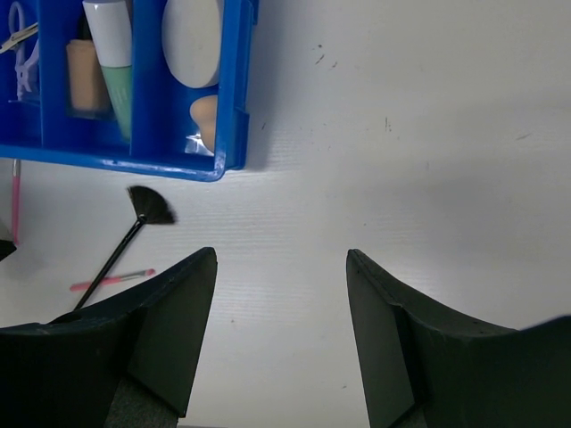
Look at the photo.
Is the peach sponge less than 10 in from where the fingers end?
Yes.
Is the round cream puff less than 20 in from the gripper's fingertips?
Yes.
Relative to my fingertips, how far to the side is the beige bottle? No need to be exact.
7 in to the left.
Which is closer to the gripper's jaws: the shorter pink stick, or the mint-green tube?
The mint-green tube.
